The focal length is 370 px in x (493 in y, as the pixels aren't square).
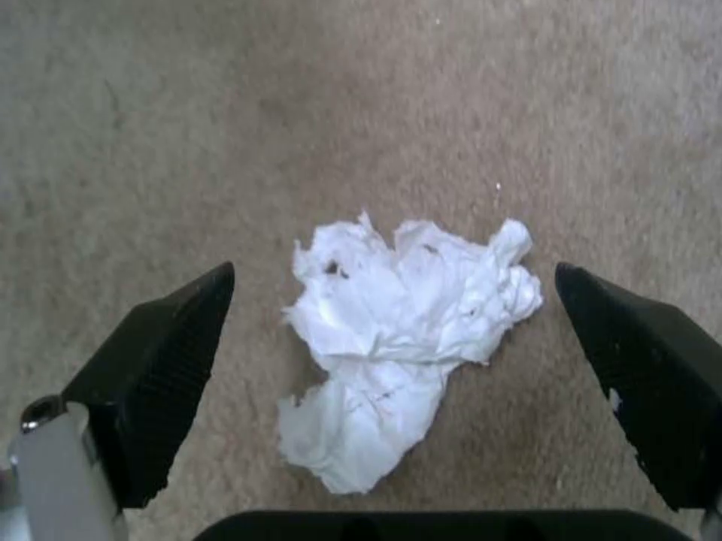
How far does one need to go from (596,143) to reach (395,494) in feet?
0.463

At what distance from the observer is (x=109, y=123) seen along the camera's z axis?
0.176 m

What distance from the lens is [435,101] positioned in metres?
0.169

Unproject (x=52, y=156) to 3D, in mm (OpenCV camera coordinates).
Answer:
(-147, -41, 174)

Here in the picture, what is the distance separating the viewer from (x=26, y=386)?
152 mm

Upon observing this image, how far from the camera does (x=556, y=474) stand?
0.136 metres

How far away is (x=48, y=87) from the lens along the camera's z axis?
18.1 centimetres

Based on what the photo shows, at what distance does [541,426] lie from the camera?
140 millimetres

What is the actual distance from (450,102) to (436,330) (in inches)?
3.33

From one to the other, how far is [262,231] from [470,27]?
0.401ft

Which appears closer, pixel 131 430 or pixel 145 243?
pixel 131 430

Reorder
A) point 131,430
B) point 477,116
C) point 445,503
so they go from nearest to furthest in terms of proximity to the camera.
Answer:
point 131,430 < point 445,503 < point 477,116

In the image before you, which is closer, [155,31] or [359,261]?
[359,261]

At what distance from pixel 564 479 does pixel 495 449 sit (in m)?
0.026

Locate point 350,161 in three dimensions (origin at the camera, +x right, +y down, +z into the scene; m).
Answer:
(-0.005, -0.037, 0.166)

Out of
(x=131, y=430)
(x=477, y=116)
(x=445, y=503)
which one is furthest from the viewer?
(x=477, y=116)

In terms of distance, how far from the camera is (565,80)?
16.8cm

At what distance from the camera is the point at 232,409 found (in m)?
0.145

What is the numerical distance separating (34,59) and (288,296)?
0.534 ft

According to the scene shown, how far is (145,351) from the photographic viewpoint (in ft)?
0.258

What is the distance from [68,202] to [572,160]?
22.8cm

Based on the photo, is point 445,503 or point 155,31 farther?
point 155,31

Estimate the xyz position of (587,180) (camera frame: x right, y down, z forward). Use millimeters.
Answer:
(98, -29, 158)
